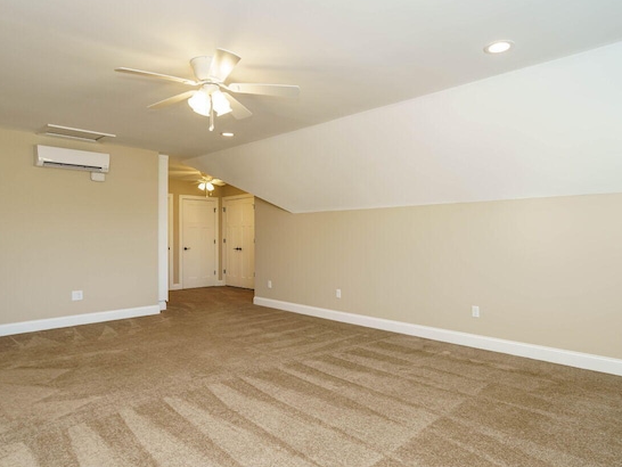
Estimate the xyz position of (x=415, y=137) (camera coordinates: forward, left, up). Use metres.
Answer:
(4.02, -1.09, 1.01)

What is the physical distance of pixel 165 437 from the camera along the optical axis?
239 centimetres

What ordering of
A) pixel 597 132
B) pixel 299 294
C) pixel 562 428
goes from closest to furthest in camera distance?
1. pixel 562 428
2. pixel 597 132
3. pixel 299 294

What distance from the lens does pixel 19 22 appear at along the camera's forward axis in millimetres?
2451

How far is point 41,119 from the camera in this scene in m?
4.47

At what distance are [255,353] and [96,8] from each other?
327cm

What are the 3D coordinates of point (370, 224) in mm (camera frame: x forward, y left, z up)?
(5390, -840, 120)

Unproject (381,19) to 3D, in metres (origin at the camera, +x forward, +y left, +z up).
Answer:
(2.39, -0.44, 1.33)

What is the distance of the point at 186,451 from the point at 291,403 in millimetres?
866

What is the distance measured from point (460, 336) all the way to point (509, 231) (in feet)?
4.31

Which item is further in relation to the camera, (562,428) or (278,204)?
(278,204)

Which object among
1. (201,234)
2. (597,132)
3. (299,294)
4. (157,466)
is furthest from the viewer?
(201,234)

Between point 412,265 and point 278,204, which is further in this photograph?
point 278,204

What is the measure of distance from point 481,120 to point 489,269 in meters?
1.66

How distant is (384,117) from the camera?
402 cm

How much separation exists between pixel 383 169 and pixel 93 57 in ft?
10.1

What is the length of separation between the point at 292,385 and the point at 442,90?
9.64 feet

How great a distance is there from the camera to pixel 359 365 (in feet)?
12.4

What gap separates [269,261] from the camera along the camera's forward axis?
22.9 feet

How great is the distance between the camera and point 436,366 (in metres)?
3.71

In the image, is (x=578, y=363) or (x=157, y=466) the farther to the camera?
(x=578, y=363)

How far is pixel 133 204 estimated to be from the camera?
605 cm

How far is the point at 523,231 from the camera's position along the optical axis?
399cm
